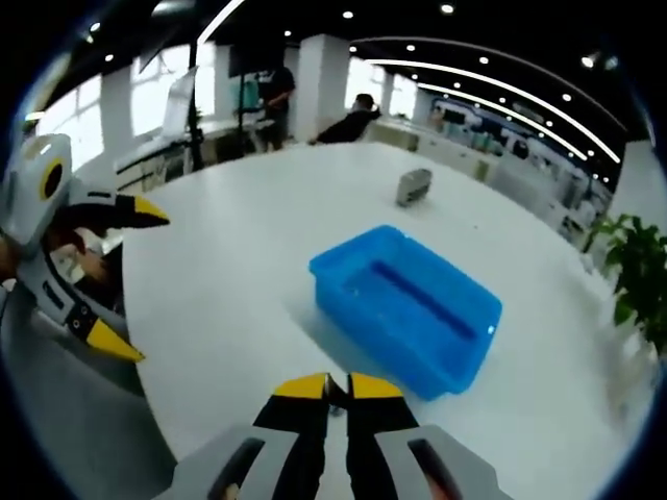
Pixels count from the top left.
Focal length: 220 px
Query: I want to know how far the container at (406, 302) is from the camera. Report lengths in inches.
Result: 9.4 in
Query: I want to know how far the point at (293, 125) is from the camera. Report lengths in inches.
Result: 118.0 in
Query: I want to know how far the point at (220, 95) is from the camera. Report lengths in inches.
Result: 94.2 in
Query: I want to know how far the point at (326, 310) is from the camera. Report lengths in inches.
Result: 8.6 in
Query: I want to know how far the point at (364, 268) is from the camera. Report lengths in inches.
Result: 10.5 in
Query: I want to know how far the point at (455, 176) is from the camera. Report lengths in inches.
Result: 28.9 in
